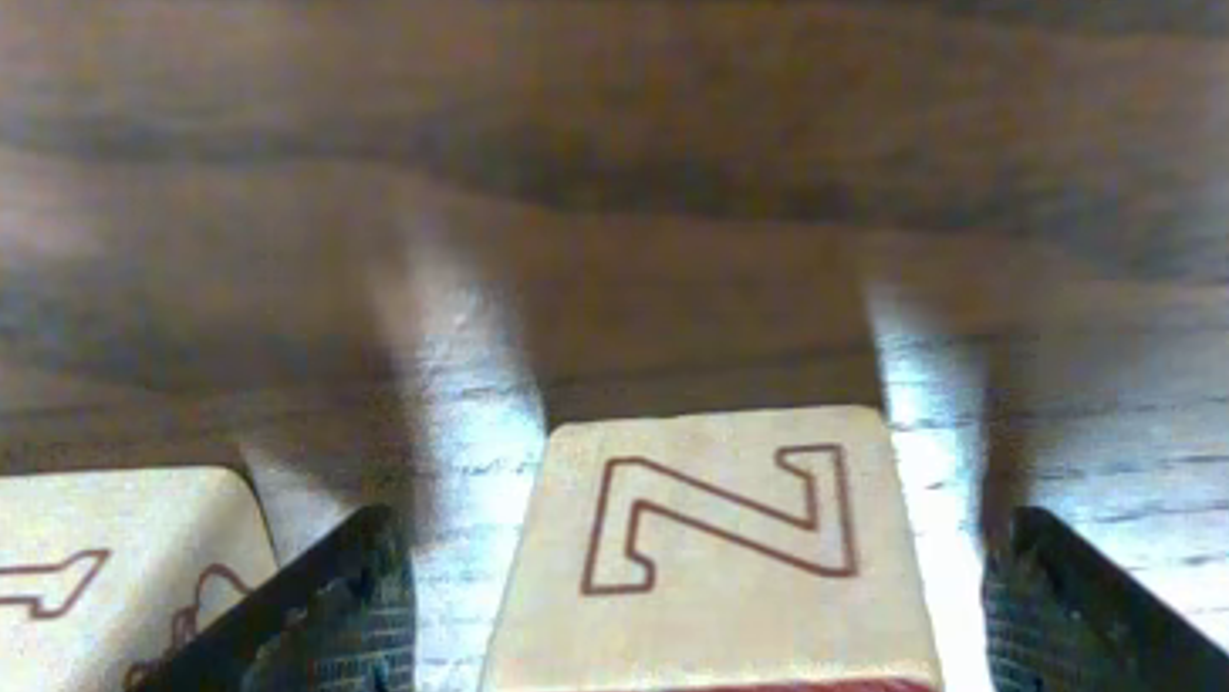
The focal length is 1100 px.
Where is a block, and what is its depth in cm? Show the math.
Location: (710, 643)
Opposite edges: (504, 600), (923, 600)
Apparent size = 923 - 504 = 419 px
Physical size: about 2.8 cm
Depth = focal length * physical size / apparent size = 1100 * 2.8 / 419 = 7.4 cm
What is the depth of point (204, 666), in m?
0.07
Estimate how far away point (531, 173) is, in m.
0.09
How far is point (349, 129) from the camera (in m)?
0.09
